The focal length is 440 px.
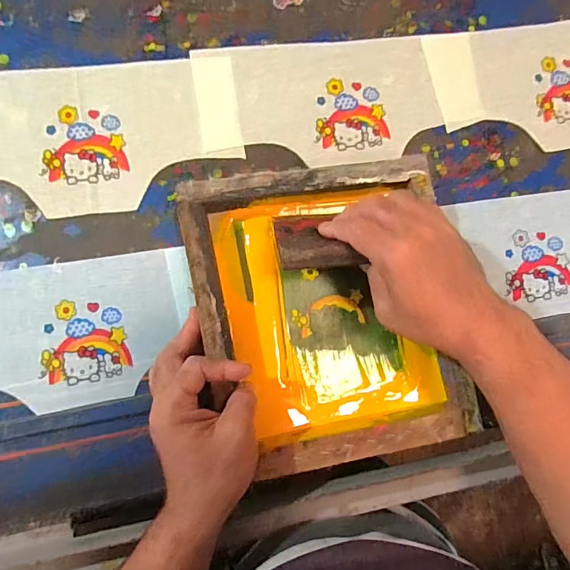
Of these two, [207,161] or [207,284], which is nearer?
[207,284]

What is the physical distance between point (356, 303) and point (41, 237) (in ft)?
1.036

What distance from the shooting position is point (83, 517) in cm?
42.3

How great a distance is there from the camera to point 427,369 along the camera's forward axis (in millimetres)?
443

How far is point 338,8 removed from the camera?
1.646ft

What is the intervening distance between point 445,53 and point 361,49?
96mm

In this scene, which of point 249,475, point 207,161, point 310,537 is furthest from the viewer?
point 207,161

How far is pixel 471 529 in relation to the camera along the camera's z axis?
0.513m

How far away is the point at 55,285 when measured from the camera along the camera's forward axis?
1.455 ft

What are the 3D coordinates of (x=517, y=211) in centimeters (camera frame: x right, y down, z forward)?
(25.8, -8.0, 47.3)

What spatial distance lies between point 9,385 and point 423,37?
0.555 metres

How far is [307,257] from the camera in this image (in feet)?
1.206

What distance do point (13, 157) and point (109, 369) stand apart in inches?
8.91

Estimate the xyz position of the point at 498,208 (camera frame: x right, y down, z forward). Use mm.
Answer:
(236, -83, 471)

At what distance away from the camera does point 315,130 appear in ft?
1.572

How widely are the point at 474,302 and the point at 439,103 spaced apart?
27.2 cm

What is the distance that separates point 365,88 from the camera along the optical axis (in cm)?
48.7

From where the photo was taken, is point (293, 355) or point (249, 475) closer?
point (249, 475)

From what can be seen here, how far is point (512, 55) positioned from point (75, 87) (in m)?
0.478

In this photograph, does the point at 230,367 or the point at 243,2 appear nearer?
the point at 230,367

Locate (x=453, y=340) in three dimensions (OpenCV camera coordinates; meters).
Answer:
(0.129, 0.043, 0.325)

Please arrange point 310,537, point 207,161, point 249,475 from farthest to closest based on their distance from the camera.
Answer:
point 207,161 > point 310,537 > point 249,475

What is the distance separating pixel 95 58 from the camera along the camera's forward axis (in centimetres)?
47.7
